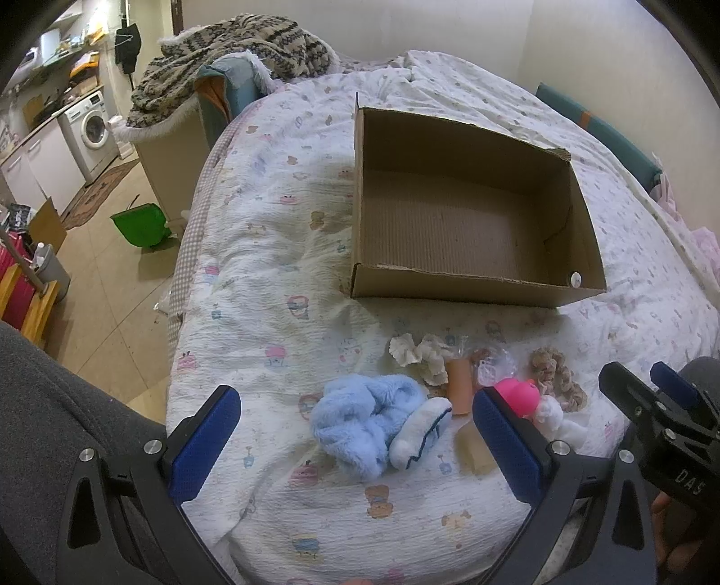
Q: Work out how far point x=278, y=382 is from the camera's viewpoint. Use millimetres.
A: about 218 millimetres
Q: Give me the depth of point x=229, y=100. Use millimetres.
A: about 379 millimetres
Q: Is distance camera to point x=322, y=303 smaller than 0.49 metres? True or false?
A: true
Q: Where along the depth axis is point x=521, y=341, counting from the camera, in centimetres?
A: about 26.2 centimetres
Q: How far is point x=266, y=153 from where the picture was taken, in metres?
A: about 0.370 metres
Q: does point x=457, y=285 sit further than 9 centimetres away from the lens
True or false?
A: true
